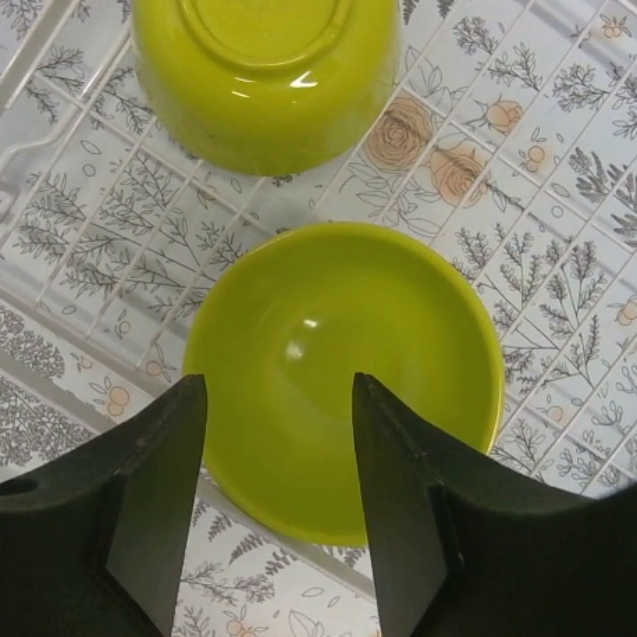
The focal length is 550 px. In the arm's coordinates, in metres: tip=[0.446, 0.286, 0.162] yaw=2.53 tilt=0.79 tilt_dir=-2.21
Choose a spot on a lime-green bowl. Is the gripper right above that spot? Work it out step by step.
Lime-green bowl: pixel (340, 299)
Where the gripper would land: (274, 349)
Error right in the image: about 0.026 m
Error up in the image: about 0.021 m
Image right, in the arm's axes = (cos(yaw), sin(yaw)) = (cos(2.53), sin(2.53)) = (-0.819, 0.574)
Image up, in the arm's axes = (-sin(yaw), cos(yaw)) = (-0.574, -0.819)
Move = error right * image right + error up * image up = 0.026 * (-0.819, 0.574) + 0.021 * (-0.574, -0.819) = (-0.033, -0.002) m
Goal = tip + move = (0.446, 0.286) + (-0.033, -0.002) = (0.413, 0.284) m
Distance to move = sqrt((-0.033)^2 + (-0.002)^2) = 0.033 m
Lined up (within 0.02 m)? 0.033 >= 0.02, so no
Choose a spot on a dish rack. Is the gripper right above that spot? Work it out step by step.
Dish rack: pixel (577, 212)
Where the gripper would land: (274, 349)
Error right in the image: about 0.163 m
Error up in the image: about 0.064 m
Image right, in the arm's axes = (cos(yaw), sin(yaw)) = (cos(2.53), sin(2.53)) = (-0.819, 0.574)
Image up, in the arm's axes = (-sin(yaw), cos(yaw)) = (-0.574, -0.819)
Move = error right * image right + error up * image up = 0.163 * (-0.819, 0.574) + 0.064 * (-0.574, -0.819) = (-0.170, 0.041) m
Goal = tip + move = (0.446, 0.286) + (-0.170, 0.041) = (0.276, 0.327) m
Distance to move = sqrt((-0.170)^2 + 0.041^2) = 0.175 m
Lined up (within 0.02 m)? 0.175 >= 0.02, so no
